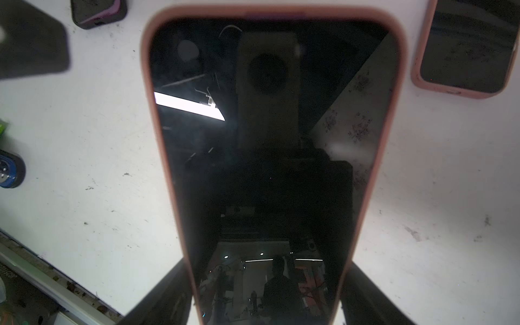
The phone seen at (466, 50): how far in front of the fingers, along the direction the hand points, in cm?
13.0 cm
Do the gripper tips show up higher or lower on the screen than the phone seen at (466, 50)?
Lower
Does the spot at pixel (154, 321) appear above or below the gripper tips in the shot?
Below
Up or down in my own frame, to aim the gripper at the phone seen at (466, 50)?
Up
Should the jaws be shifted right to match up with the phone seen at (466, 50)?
Yes
